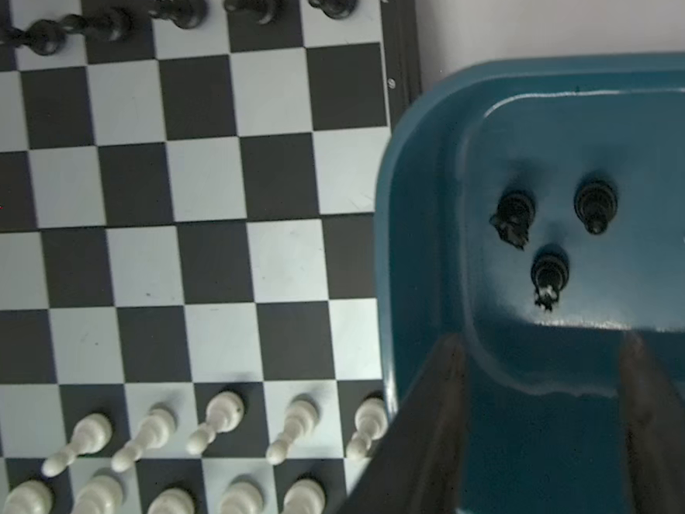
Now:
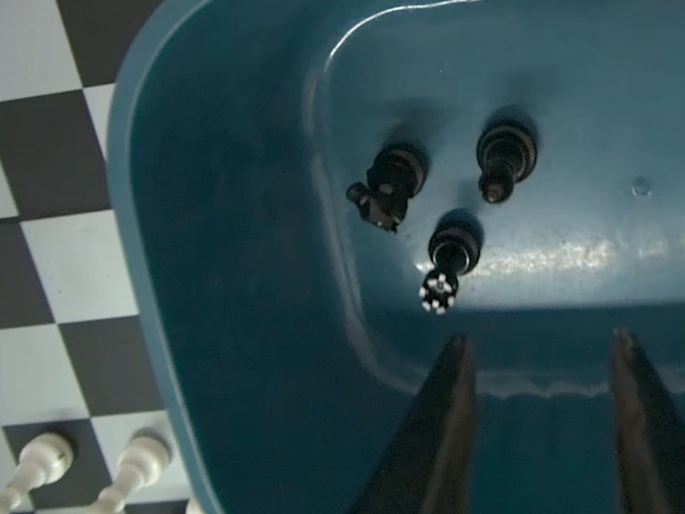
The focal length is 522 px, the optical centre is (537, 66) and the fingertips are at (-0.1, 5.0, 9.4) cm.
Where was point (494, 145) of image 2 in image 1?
[590, 195]
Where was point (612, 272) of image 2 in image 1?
[664, 302]
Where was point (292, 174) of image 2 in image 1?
[445, 206]
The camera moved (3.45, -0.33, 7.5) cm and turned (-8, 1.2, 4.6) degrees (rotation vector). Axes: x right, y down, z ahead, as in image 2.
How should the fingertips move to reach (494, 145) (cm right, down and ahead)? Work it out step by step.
Same point in image 1: (590, 195)
Lens distortion: small
With the camera's turn undone = (590, 195) rotated by (8, -1.2, -4.6) degrees = (585, 116)
Shift in x = 585 − 494 = 91 px
Pixels from centre = 585 − 537 = 48 px
Depth = (focal length × move right − pixels from centre × move ahead) / shift = (522 × 3.45 − 48 × 7.5) / 91 = (1800.9 − 360) / 91 = 1440.9 / 91 = 15.8 cm
Right of the camera ≈ -1.3 cm
Down from the camera ≈ 2.2 cm
Offset = (right, down, depth) − fingertips = (-1.3, 2.2, 15.8) − (-0.1, 5.0, 9.4) = (-1.2, -2.8, 6.4) cm
Would closing now pinch that exact spot? no
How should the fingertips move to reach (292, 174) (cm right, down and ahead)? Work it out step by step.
Same point in image 1: (445, 206)
Lens distortion: small
With the camera's turn undone = (445, 206) rotated by (8, -1.2, -4.6) degrees = (445, 138)
Shift in x = 445 − 292 = 153 px
Pixels from centre = 445 − 537 = -92 px
Depth = (focal length × move right − pixels from centre × move ahead) / shift = (522 × 3.45 − (-92) × 7.5) / 153 = (1800.9 − (-690)) / 153 = 2490.9 / 153 = 16.3 cm
Right of the camera ≈ -7.7 cm
Down from the camera ≈ 3.2 cm
Offset = (right, down, depth) − fingertips = (-7.7, 3.2, 16.3) − (-0.1, 5.0, 9.4) = (-7.6, -1.8, 6.9) cm
Would closing now pinch that exact spot? no
